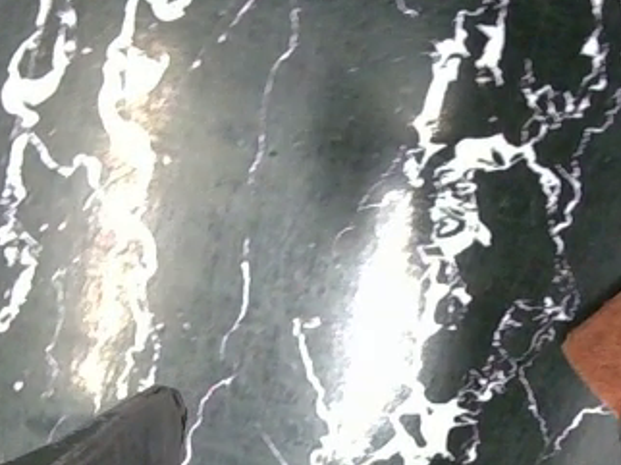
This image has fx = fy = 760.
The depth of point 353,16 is 29.4 cm.
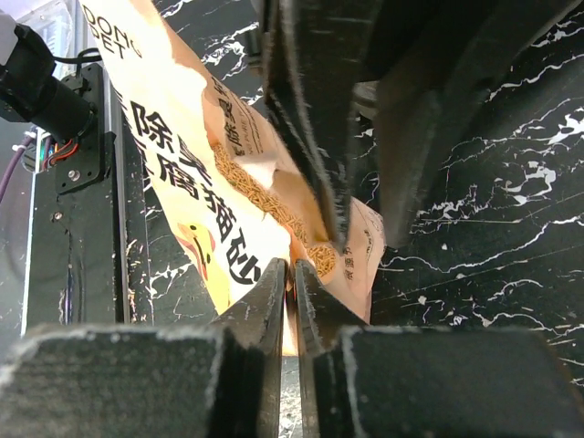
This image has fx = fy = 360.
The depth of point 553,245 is 27.8 cm.
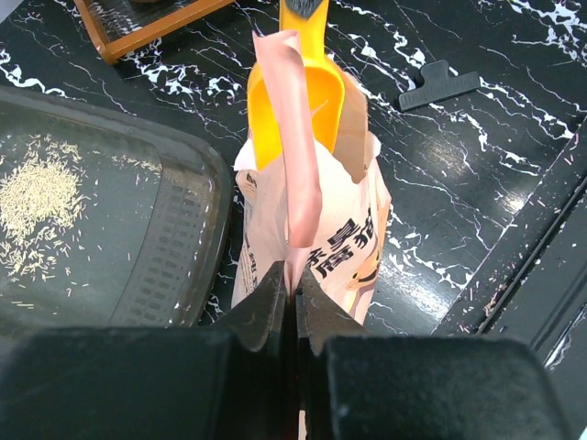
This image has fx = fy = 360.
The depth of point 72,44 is 48.7 cm.
